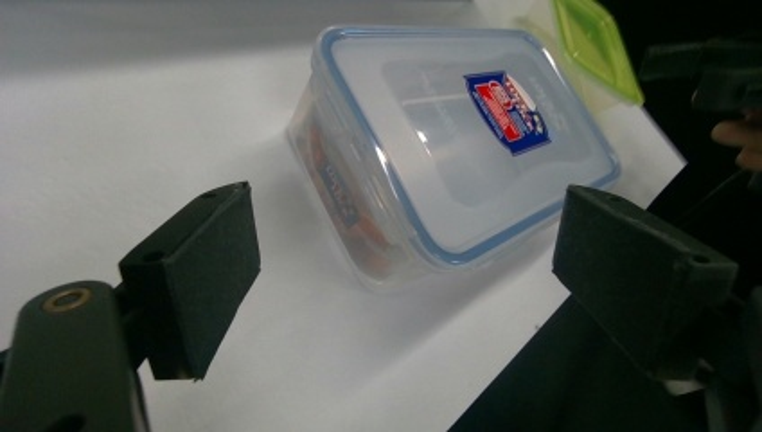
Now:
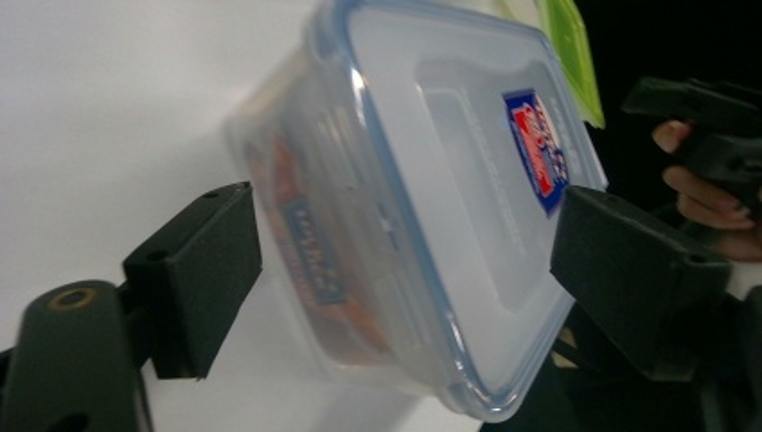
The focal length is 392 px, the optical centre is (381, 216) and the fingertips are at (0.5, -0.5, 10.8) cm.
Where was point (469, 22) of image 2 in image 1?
[437, 34]
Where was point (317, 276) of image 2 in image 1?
[342, 208]
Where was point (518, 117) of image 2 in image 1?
[481, 90]
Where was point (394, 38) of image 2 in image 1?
[366, 53]
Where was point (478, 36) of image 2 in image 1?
[444, 45]
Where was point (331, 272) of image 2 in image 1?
[349, 201]
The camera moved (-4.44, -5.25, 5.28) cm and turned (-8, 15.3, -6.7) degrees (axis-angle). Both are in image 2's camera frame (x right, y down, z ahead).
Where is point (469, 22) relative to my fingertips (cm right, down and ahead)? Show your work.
Match in image 1: (437, 34)
Lens distortion: small
Without the rotation = (437, 34) rotated by (8, -15.3, 6.7) degrees = (358, -33)
Shift in x = 358 - 469 = -111 px
Pixels from centre = 358 - 381 = -23 px
Depth = (focal length * move right - pixels from centre * move ahead) / shift = (392 * (-4.44) - (-23) * 5.28) / (-111) = (-1740.48 - (-121.44)) / (-111) = -1619.04 / (-111) = 14.6 cm
Right of the camera = (x - centre x) * depth / focal length = (469 - 381) * 14.6 / 392 = 3.3 cm
Down from the camera = (y - centre y) * depth / focal length = (22 - 216) * 14.6 / 392 = -7.2 cm
Offset = (right, down, depth) - fingertips = (3.3, -7.2, 14.6) - (0.5, -0.5, 10.8) = (2.8, -6.7, 3.8) cm
Would closing now pinch that exact spot? no
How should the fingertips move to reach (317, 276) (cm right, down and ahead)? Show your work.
Match in image 1: (342, 208)
Lens distortion: small
Without the rotation = (342, 208) rotated by (8, -15.3, 6.7) degrees = (234, 139)
Shift in y = 139 - 276 = -137 px
Pixels from centre = 139 - 216 = -77 px
Depth = (focal length * move down - pixels from centre * move ahead) / shift = (392 * (-5.25) - (-77) * 5.28) / (-137) = (-2058 - (-406.56)) / (-137) = -1651.44 / (-137) = 12.1 cm
Right of the camera = (x - centre x) * depth / focal length = (317 - 381) * 12.1 / 392 = -2.0 cm
Down from the camera = (y - centre y) * depth / focal length = (276 - 216) * 12.1 / 392 = 1.9 cm
Offset = (right, down, depth) - fingertips = (-2.0, 1.9, 12.1) - (0.5, -0.5, 10.8) = (-2.5, 2.4, 1.3) cm
Would closing now pinch that exact spot? no
